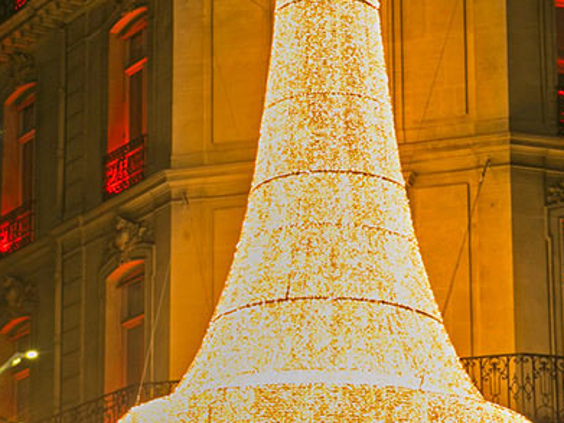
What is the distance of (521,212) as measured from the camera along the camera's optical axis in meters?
23.5

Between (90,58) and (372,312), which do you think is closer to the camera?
(372,312)

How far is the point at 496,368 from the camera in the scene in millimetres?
22830

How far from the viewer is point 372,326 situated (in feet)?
50.9

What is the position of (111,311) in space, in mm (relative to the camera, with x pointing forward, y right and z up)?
(25976, -1927, -1126)

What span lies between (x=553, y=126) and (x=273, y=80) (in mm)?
8569

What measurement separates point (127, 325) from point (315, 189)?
10645mm

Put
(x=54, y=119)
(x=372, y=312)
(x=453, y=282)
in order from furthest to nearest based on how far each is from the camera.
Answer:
(x=54, y=119) > (x=453, y=282) > (x=372, y=312)

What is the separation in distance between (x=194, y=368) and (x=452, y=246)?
23.5 feet

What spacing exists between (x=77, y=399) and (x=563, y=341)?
6.04 m

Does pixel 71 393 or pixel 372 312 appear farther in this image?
pixel 71 393

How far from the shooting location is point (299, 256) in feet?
50.9

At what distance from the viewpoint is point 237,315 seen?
1596 cm

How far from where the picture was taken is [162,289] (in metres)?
24.8

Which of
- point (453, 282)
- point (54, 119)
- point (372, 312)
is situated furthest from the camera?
point (54, 119)

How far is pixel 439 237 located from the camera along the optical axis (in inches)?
929

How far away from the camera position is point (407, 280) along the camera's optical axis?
15.6 metres

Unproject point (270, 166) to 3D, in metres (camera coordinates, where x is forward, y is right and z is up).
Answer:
(15.74, -0.08, 0.31)

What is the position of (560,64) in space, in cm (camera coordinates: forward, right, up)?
(2452, 296, 156)

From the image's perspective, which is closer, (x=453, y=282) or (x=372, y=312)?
(x=372, y=312)

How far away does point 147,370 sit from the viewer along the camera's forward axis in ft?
81.0

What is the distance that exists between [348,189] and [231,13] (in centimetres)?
1012

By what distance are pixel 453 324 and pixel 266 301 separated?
7.82 meters
